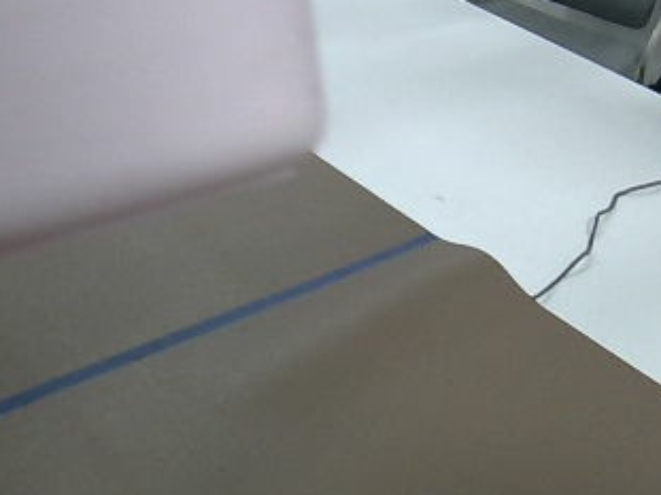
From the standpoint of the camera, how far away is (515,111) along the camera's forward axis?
1214 millimetres

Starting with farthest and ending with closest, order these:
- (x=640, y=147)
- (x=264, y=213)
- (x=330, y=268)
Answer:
1. (x=640, y=147)
2. (x=264, y=213)
3. (x=330, y=268)

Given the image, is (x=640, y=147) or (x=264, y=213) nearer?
(x=264, y=213)

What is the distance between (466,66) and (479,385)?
79.0 centimetres

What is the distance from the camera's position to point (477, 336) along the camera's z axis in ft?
2.090

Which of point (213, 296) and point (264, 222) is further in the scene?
point (264, 222)

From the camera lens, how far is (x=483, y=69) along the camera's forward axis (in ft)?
4.306

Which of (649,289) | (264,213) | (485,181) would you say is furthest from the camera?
(485,181)

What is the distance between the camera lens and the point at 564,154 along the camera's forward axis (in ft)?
3.724

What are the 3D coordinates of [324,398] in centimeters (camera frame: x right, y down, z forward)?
(-0.4, 8.8, 56.6)

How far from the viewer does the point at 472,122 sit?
1.172 meters

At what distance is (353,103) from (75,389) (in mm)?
696

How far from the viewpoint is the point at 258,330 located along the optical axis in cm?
60.9

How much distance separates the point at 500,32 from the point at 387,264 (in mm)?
840

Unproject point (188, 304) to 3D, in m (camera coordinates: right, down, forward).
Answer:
(-0.090, 0.036, 0.622)

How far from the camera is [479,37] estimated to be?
55.82 inches

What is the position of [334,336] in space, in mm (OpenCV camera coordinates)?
(3, 56, 616)

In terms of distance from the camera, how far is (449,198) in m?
1.006

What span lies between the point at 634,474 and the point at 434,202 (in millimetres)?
488

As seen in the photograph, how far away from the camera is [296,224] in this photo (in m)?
0.721

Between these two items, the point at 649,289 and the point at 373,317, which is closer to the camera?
the point at 373,317

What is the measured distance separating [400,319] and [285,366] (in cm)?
9.5

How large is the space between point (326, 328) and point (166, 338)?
10.0 cm
